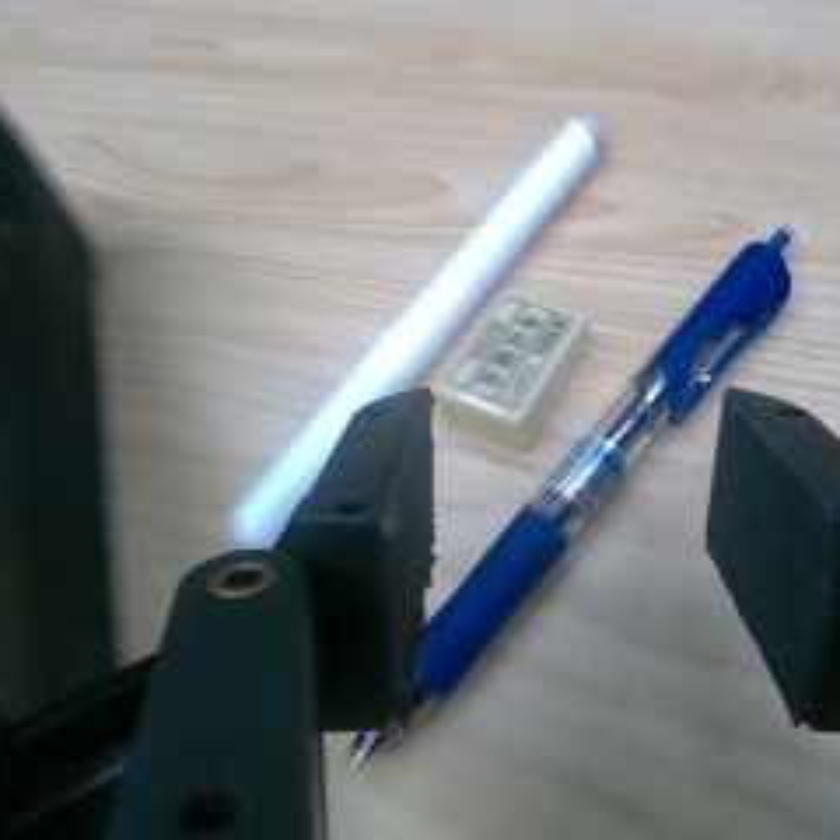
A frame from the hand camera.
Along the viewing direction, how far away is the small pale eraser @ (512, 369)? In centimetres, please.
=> 16.5
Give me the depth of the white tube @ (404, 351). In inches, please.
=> 6.9
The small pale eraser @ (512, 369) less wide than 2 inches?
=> yes
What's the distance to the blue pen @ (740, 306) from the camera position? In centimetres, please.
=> 17.1
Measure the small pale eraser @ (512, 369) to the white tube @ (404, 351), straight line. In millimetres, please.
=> 27
